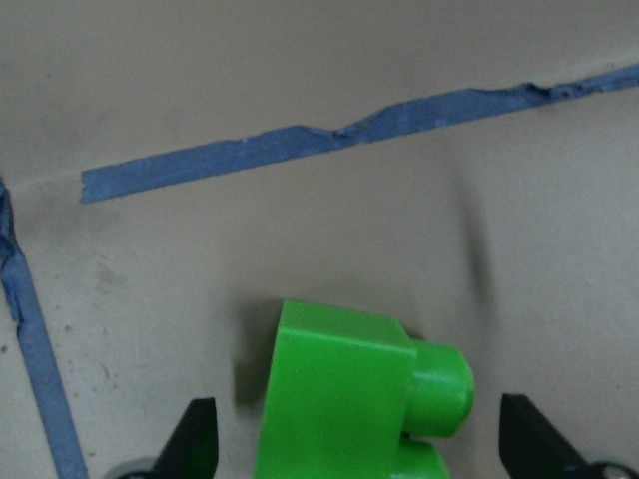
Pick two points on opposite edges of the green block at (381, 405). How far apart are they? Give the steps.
Actual size ≈ 5.8 cm
Edge pixels: (266, 388), (467, 418)
Apparent size = √((467 - 266)² + (418 - 388)²) = 203 px
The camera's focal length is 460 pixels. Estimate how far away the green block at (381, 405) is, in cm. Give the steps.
Distance = focal length × actual size / apparent size = 460 × 5.8 / 203 = 13.1 cm
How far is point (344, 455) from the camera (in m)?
0.123
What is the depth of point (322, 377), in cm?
12.0
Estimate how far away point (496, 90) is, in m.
0.146
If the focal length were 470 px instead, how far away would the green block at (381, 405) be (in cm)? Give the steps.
Distance = focal length × actual size / apparent size = 470 × 5.8 / 203 = 13.4 cm
